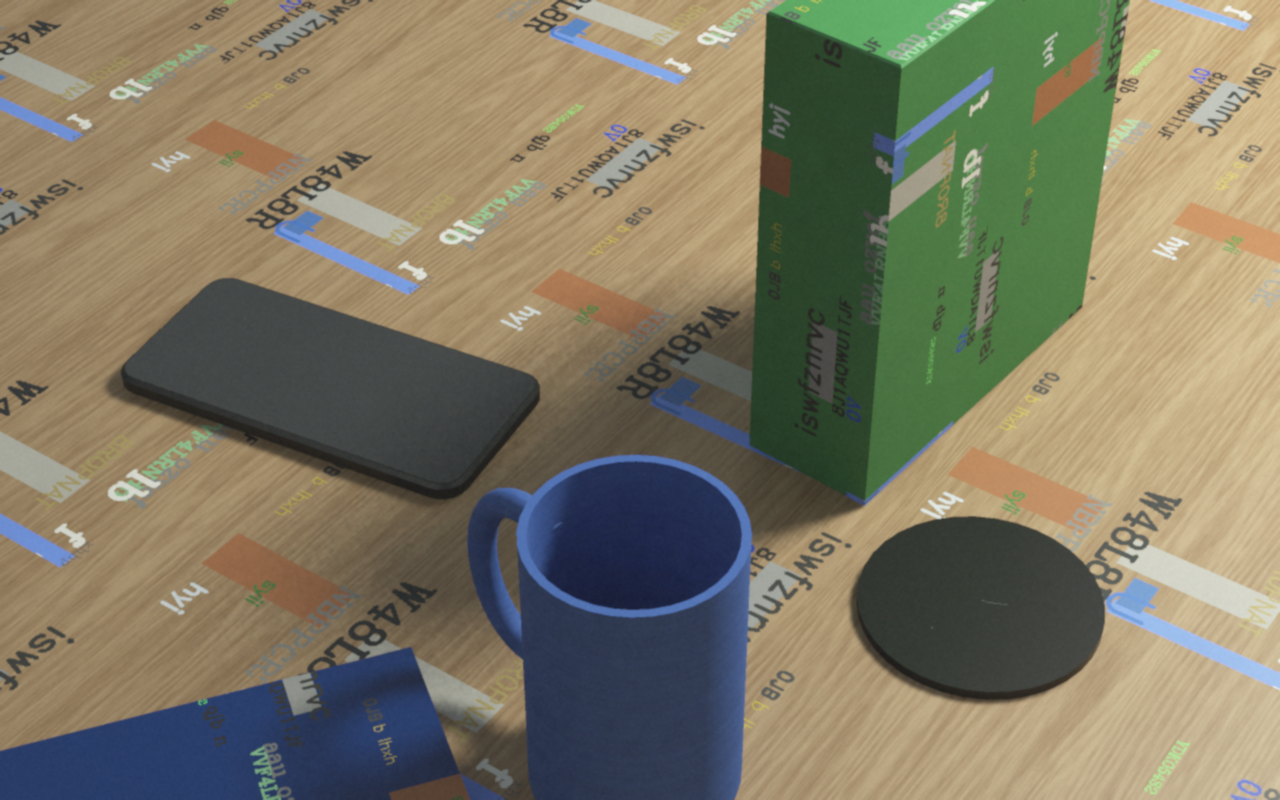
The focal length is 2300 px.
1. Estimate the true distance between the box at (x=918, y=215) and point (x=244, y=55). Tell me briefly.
Straight-line distance, the box at (x=918, y=215) to point (x=244, y=55): 44.1 cm.
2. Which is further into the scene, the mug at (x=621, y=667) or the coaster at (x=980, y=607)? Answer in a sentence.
In terms of distance to the camera, between the mug at (x=621, y=667) and the coaster at (x=980, y=607) the larger belongs to the coaster.
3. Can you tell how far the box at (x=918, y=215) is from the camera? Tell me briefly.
The box at (x=918, y=215) is at a depth of 80.2 cm.
